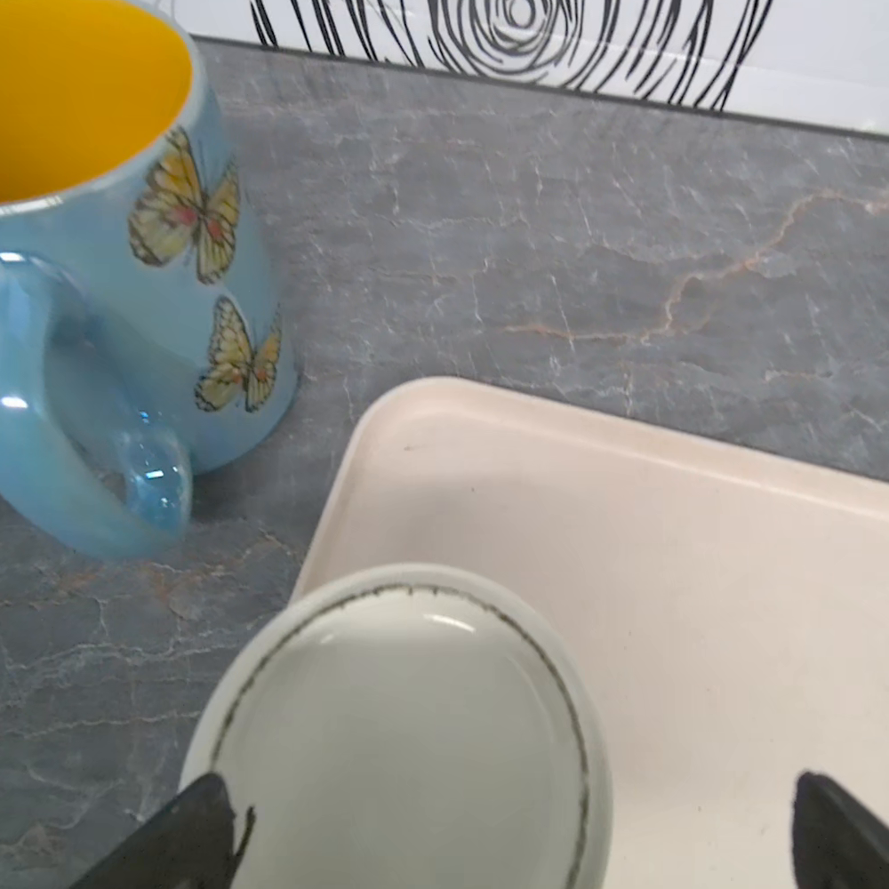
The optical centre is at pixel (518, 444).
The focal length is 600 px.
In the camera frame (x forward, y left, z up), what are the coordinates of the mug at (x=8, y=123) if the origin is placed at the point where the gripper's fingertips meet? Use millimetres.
(75, 144, 141)
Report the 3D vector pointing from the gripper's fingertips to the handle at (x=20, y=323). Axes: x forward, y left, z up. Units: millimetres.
(31, 103, 78)
